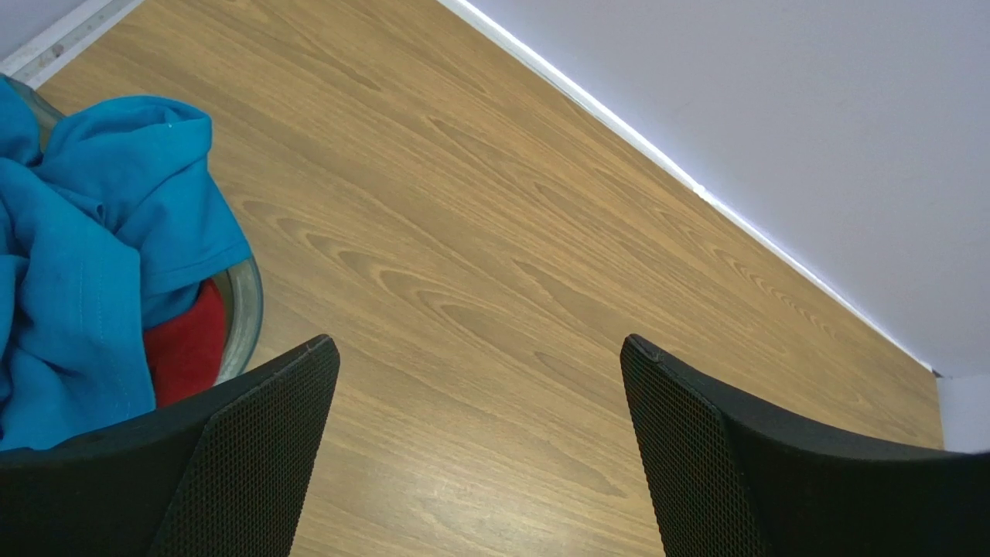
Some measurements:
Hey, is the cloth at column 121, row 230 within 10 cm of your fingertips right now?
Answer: Nope
